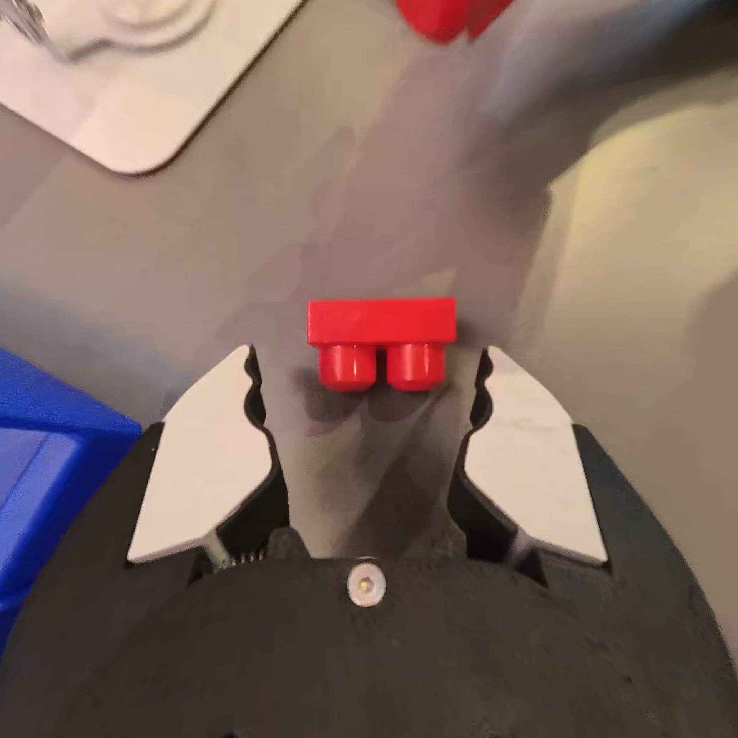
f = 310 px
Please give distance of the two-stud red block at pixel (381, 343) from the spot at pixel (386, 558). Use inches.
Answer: Around 3.9 inches
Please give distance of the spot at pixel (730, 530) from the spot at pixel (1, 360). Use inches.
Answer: Around 13.6 inches
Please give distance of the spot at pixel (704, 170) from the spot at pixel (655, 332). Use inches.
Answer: Around 4.0 inches
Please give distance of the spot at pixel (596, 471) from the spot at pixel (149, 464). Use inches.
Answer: Around 4.1 inches
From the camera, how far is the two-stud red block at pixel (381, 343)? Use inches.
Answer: Around 5.2 inches
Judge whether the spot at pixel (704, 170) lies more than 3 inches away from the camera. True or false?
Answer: True
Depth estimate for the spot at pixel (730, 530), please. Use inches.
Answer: Around 5.5 inches
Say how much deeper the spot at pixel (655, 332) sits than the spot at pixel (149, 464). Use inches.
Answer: Around 3.3 inches
